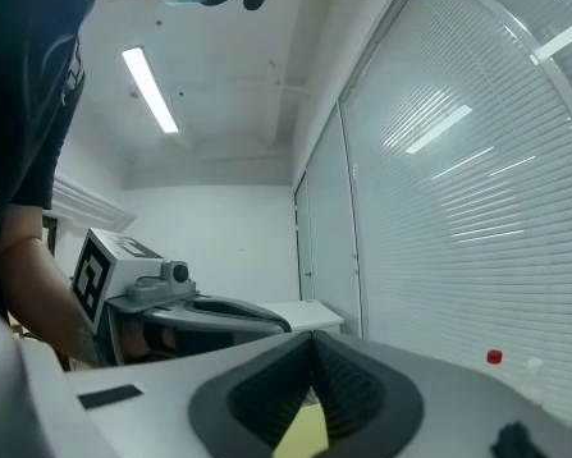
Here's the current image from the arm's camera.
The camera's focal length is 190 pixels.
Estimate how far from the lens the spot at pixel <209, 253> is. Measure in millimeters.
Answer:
3105
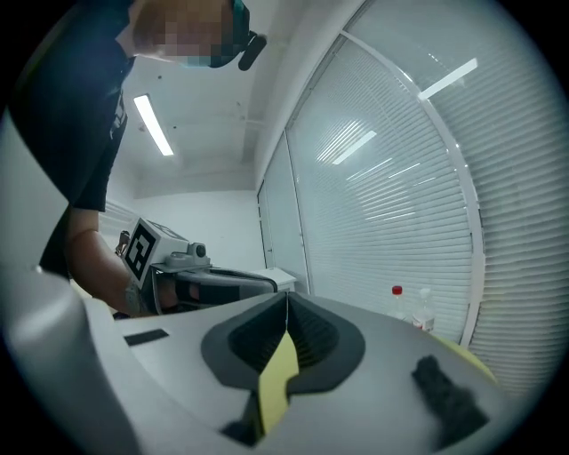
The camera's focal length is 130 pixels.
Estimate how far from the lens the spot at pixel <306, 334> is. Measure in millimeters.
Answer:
77
